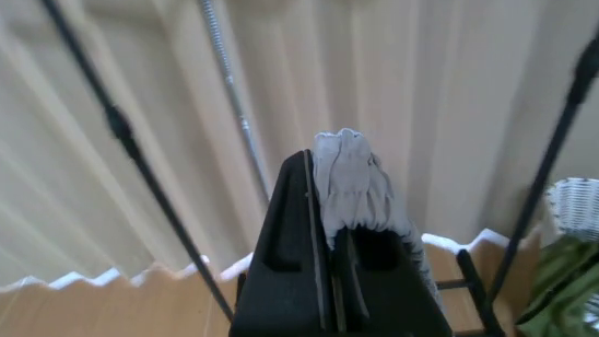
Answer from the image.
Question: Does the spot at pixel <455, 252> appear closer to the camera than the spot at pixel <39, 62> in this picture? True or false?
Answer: false

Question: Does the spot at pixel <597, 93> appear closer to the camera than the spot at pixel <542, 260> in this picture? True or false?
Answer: false

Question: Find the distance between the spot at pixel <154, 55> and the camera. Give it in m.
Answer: 0.775 meters

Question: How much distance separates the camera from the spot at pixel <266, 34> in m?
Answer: 0.759 meters

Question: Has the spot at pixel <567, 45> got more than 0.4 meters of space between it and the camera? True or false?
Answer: true

